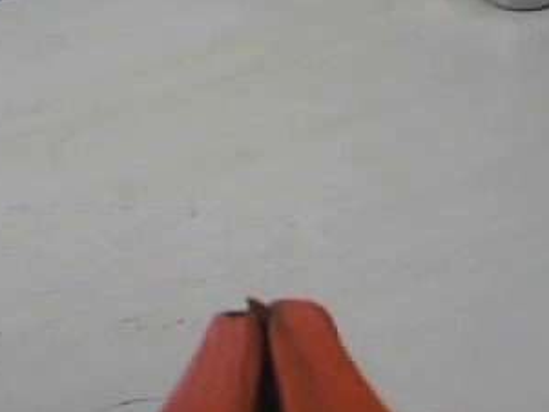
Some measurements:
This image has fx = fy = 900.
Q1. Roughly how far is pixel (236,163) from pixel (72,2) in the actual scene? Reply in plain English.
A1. Best guess: 24.5 centimeters.

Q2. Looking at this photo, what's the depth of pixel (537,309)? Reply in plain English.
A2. I'd say 34.1 centimeters.

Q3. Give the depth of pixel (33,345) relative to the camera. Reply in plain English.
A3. About 37.6 centimeters from the camera.

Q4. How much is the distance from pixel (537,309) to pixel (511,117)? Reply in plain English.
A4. About 12.0 centimeters.

